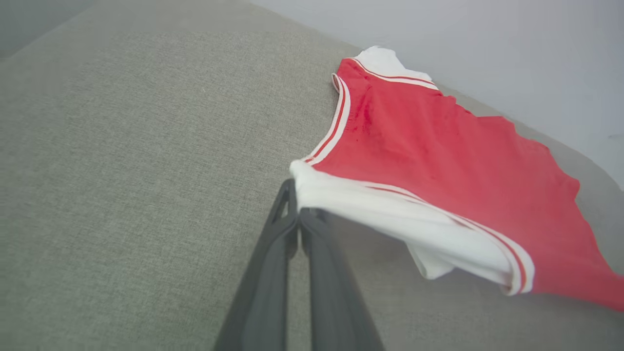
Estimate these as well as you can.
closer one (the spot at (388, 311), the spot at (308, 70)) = The spot at (388, 311)
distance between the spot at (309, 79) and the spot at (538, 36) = 562 mm
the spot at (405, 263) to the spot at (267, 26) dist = 379 mm
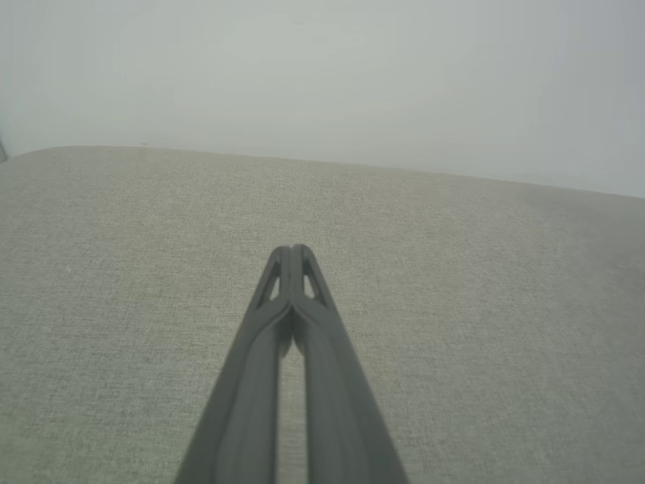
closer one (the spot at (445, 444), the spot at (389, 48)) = The spot at (445, 444)
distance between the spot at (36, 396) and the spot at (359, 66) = 581 mm
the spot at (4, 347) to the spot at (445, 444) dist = 272 mm
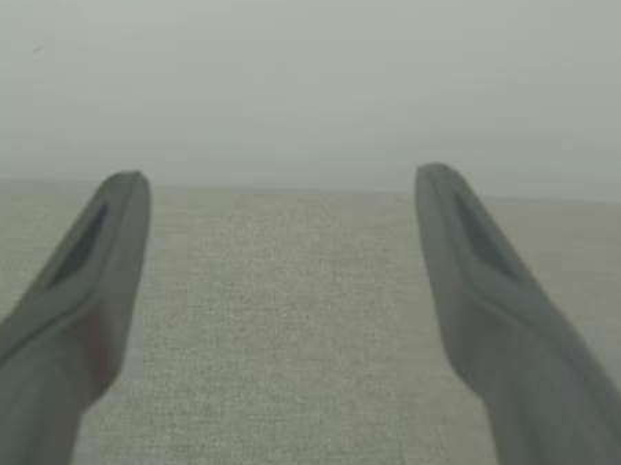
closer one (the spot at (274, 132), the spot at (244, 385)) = The spot at (244, 385)
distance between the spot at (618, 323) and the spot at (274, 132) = 364 mm
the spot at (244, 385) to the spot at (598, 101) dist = 483 mm
